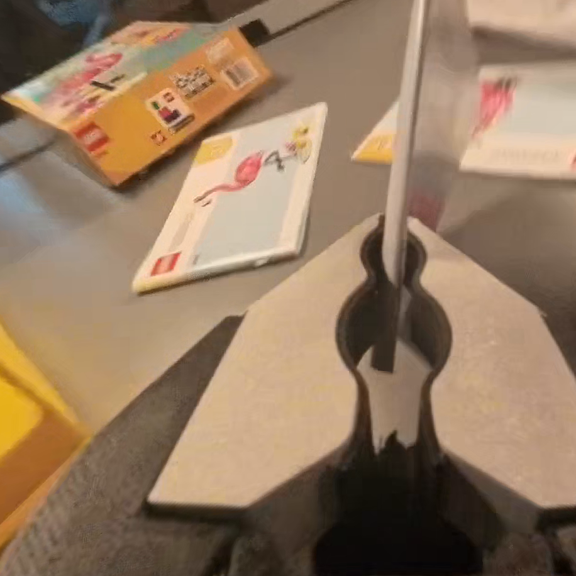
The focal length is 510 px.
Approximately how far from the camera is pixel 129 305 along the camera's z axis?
38.7cm

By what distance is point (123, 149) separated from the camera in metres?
0.499

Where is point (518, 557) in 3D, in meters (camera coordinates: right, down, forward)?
(0.027, 0.031, 0.055)

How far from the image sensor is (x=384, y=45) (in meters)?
0.504

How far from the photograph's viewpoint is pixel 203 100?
0.517 meters

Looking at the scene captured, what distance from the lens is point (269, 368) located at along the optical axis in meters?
0.088

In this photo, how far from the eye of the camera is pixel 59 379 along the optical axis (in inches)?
14.40

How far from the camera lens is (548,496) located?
0.060 meters

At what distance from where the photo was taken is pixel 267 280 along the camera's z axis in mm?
338

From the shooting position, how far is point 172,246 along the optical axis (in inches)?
16.29
